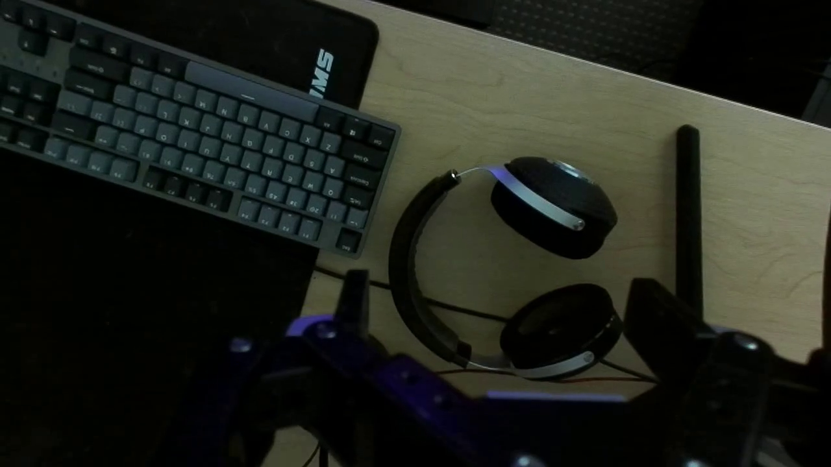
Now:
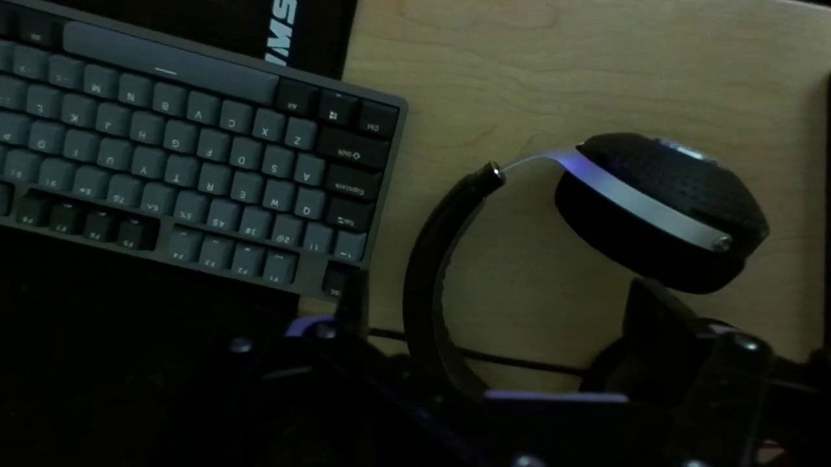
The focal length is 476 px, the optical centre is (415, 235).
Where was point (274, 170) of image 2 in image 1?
[311, 165]
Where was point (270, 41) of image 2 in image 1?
[313, 81]
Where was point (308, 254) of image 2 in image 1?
[329, 222]
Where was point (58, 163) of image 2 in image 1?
[173, 150]
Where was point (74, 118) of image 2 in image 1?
[186, 122]
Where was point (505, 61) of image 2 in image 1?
[466, 105]
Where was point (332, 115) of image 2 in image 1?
[352, 132]
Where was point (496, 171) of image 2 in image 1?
[453, 175]
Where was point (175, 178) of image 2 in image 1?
[247, 165]
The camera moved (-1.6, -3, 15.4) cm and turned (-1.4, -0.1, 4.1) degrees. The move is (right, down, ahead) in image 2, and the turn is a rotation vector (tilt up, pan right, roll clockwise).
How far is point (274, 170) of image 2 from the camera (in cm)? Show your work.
Same point in image 1: (311, 165)
Lens distortion: small
With the camera's turn undone = (311, 165) rotated by (1.4, 0.1, -4.1) degrees = (306, 161)
Parallax in x = 306 - 274 = 32 px
Pixels from centre = 306 - 415 = -109 px
Depth = (focal length · move right - pixels from centre · move ahead) / parallax = (476 · (-1.6) - (-109) · 15.4) / 32 = (-761.6 - (-1678.6)) / 32 = 917 / 32 = 28.7 cm
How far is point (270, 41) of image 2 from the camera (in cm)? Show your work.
Same point in image 1: (313, 81)
Lens distortion: small
With the camera's turn undone = (313, 81) rotated by (1.4, 0.1, -4.1) degrees = (302, 76)
Parallax in y = 76 - 41 = 35 px
Pixels from centre = 76 - 235 = -159 px
Depth = (focal length · move down - pixels from centre · move ahead) / parallax = (476 · (-3) - (-159) · 15.4) / 35 = (-1428 - (-2448.6)) / 35 = 1020.6 / 35 = 29.2 cm
